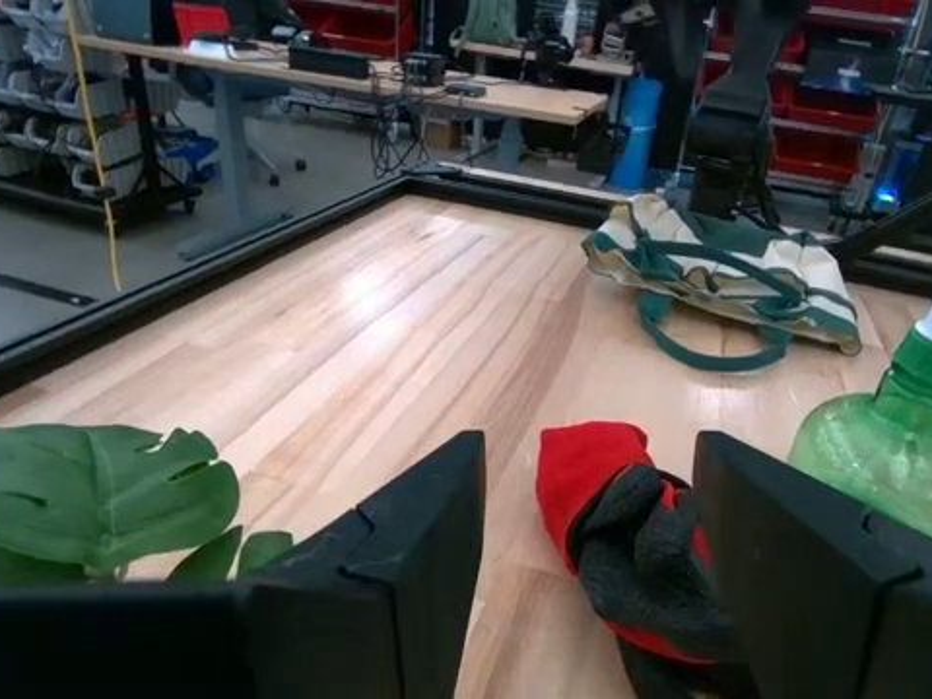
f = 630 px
Laying a cloth over one half of the frame, right or left, which half leaves the green spray bottle at (884, 447) covered?
Answer: Right
Suppose the image is a map with north at the top. Is the green spray bottle at (884, 447) north of the green handle strap at (655, 303)?
Answer: No
If the gripper must move away from the green handle strap at (655, 303), should it shift left or right in this view?
Answer: Left
If the camera were pointing due north, would the green handle strap at (655, 303) be east or west of the green spray bottle at (884, 447)?
Answer: West
